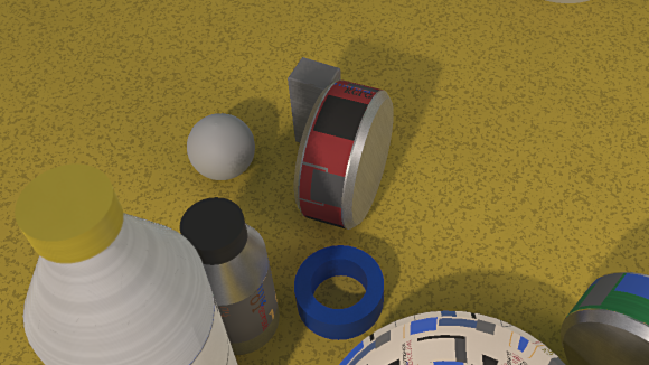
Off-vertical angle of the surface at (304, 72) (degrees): 90°
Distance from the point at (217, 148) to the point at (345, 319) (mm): 134 mm
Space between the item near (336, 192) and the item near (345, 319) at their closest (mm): 10 mm
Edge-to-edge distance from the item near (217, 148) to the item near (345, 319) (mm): 78 mm
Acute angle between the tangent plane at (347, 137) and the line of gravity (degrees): 65°
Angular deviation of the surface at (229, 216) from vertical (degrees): 90°
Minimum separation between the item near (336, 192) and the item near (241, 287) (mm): 38 mm
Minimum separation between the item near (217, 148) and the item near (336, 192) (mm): 45 mm
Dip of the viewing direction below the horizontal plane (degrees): 53°
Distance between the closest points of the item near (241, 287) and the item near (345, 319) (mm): 10 mm
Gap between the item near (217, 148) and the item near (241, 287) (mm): 68 mm
